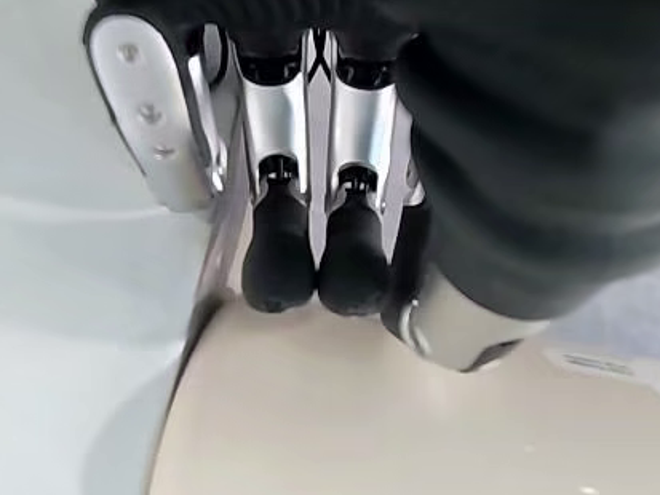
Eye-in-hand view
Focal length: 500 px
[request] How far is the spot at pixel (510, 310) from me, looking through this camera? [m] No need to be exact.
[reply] ~0.08 m
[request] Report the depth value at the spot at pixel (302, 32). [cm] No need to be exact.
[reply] ~10 cm
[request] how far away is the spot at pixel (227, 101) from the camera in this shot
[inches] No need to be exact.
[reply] ~5 in
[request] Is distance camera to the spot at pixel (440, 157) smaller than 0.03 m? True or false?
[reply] false
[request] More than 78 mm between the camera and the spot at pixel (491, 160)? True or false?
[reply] false
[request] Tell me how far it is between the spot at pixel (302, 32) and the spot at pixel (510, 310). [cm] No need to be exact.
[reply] ~7 cm
